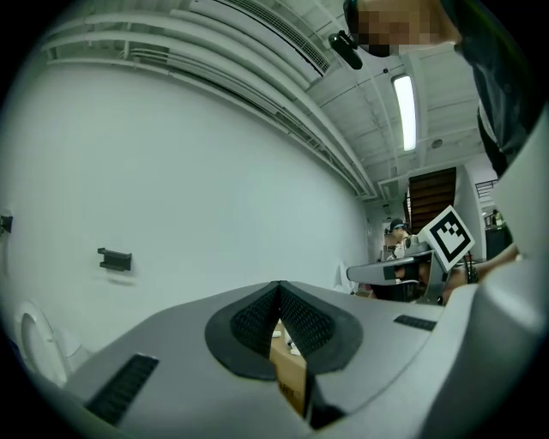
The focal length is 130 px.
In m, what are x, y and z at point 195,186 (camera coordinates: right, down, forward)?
(-0.534, -0.208, 0.758)

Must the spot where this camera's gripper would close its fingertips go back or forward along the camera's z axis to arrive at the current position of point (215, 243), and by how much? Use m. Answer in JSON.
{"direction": "forward", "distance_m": 0.691}

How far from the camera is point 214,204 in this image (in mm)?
829

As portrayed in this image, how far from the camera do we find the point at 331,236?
1804 millimetres

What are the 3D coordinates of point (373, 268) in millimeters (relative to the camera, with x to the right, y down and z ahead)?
(138, 72, 153)

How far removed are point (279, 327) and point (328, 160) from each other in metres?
2.126

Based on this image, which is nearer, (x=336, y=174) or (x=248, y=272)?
(x=248, y=272)

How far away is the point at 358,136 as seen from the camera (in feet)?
5.585

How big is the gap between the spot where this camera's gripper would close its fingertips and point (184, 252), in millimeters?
804

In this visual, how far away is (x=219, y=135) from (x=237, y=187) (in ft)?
1.543

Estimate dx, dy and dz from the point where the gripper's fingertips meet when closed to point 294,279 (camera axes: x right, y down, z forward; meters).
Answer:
(0.169, 0.558, 1.090)

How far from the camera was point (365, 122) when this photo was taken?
4.571 feet

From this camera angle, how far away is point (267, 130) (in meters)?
1.279

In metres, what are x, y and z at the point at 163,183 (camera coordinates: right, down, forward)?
(-0.687, -0.208, 0.628)

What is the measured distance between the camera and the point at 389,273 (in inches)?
5.27

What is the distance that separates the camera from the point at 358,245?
8.547 ft

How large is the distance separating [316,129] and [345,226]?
66.87 inches

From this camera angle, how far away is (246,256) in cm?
92.6

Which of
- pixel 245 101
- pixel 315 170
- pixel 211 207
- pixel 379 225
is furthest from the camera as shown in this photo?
pixel 379 225

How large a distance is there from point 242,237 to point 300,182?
970 mm

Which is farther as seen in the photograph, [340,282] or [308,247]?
[340,282]

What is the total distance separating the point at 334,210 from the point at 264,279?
1.594 metres

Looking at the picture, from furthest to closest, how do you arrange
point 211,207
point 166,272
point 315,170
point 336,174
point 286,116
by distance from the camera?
1. point 336,174
2. point 315,170
3. point 286,116
4. point 211,207
5. point 166,272

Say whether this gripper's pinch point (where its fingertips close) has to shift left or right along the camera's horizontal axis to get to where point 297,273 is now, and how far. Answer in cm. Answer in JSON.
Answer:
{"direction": "right", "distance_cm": 19.9}

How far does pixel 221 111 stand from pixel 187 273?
4.396ft

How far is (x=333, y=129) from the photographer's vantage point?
127.8 cm

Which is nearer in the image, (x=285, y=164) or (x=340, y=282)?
(x=285, y=164)
